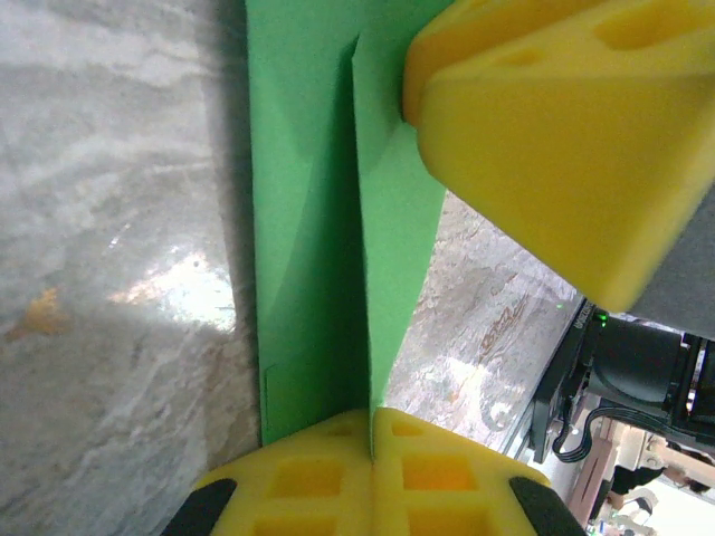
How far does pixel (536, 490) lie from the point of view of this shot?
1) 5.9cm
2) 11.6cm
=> 1) 5.9cm
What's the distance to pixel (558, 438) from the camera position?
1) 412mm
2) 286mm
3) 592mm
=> 2) 286mm
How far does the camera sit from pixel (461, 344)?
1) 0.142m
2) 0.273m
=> 1) 0.142m
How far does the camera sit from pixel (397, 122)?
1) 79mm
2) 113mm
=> 1) 79mm
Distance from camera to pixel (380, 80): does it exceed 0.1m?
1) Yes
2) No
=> 2) No
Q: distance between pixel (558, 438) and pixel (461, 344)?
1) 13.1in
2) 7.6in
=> 2) 7.6in
